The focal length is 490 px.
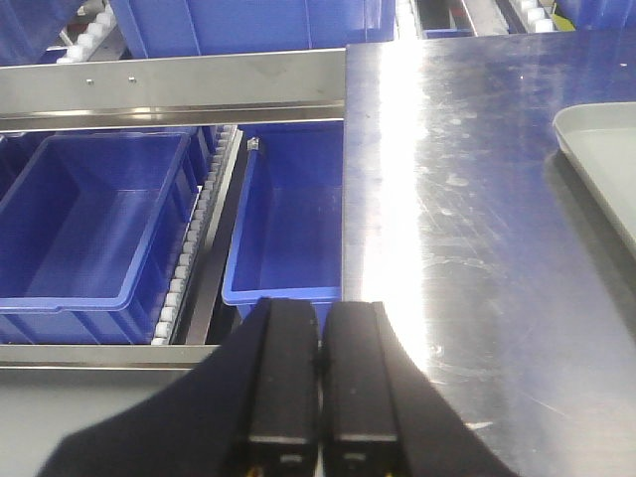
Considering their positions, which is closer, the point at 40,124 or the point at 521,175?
the point at 521,175

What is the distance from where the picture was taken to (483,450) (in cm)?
7.3

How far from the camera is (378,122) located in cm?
39.7

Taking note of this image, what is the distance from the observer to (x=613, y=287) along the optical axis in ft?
0.806

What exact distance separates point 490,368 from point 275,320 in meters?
0.139

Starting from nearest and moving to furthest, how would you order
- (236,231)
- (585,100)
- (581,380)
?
(581,380) < (585,100) < (236,231)

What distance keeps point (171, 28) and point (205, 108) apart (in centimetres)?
10.3

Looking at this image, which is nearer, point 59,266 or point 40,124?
point 40,124

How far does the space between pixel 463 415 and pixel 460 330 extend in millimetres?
40

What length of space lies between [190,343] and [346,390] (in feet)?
2.771

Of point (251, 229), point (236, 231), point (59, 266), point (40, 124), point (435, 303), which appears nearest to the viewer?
point (435, 303)

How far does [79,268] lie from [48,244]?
104 millimetres

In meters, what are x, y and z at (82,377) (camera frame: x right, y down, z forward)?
(-0.475, 0.348, 1.051)

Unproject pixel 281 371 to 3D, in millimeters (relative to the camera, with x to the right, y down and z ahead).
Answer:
(-5, 30, 93)

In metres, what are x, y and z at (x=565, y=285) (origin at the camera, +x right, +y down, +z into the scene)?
(0.129, 0.036, 0.248)

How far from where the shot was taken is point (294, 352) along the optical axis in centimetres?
10.0

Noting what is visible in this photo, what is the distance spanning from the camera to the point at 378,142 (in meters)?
0.372

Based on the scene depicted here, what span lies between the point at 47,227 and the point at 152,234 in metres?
0.313

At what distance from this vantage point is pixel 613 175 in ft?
1.025

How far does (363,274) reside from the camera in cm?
26.0

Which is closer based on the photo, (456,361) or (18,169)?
(456,361)

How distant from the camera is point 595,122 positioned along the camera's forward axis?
35.3 centimetres

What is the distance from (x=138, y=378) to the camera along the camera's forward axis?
104.0 centimetres
